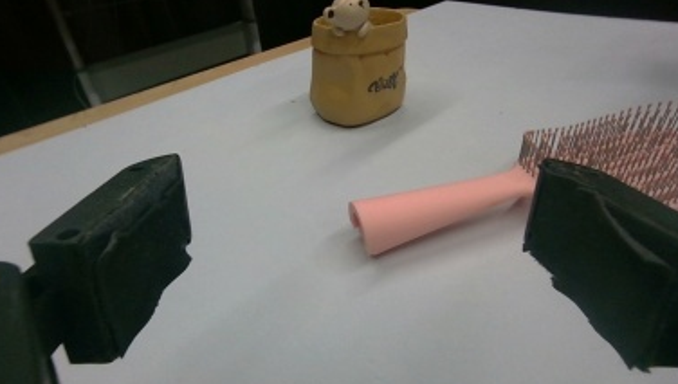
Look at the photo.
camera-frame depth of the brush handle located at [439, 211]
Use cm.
Measured from the camera, the brush handle located at [439, 211] is 20.8 cm away.
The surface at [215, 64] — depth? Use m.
In this image, the depth of the surface at [215, 64] is roughly 1.796 m.
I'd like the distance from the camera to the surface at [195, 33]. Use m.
From where the picture was taken, the surface at [195, 33] is about 1.738 m away.
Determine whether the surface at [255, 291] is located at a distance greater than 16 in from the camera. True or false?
false
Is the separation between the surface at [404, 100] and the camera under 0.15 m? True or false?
false
